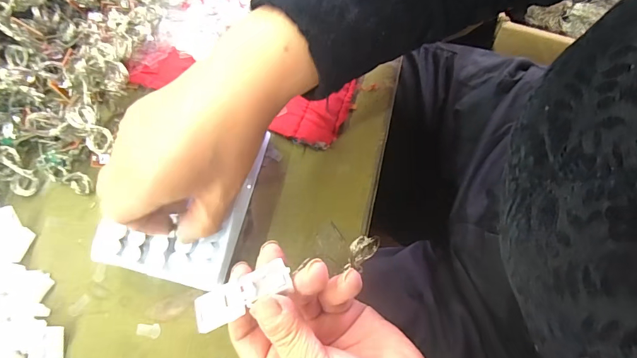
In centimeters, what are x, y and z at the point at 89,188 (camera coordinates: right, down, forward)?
(-19.0, 0.8, 31.3)

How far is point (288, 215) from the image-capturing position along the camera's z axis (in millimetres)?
293

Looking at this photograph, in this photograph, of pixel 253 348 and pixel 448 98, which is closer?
pixel 253 348

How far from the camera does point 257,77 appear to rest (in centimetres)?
19.6

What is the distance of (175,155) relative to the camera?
192mm

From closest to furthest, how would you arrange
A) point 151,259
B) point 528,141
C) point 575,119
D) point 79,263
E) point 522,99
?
point 575,119, point 528,141, point 151,259, point 79,263, point 522,99

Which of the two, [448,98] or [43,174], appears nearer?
[43,174]

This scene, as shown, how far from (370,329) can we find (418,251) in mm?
216

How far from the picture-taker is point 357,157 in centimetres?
30.0

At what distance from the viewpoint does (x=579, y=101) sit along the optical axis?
18.3cm

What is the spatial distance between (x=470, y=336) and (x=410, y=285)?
6.7 cm

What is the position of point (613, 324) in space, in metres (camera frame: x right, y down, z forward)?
(0.115, 0.057, 0.147)

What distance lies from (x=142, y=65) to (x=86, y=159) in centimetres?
9.5

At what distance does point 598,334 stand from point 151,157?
0.711 feet

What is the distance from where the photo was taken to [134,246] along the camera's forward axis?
262 mm

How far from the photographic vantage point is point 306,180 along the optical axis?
29.9cm

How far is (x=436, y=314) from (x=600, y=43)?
256 millimetres

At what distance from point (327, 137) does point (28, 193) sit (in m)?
0.258

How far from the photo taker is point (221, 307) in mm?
210

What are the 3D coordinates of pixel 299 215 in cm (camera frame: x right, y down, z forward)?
(-1.4, 2.8, 29.2)

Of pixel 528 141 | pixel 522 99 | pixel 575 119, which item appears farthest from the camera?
pixel 522 99

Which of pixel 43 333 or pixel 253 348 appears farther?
pixel 43 333

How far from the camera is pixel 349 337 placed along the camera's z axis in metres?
0.225
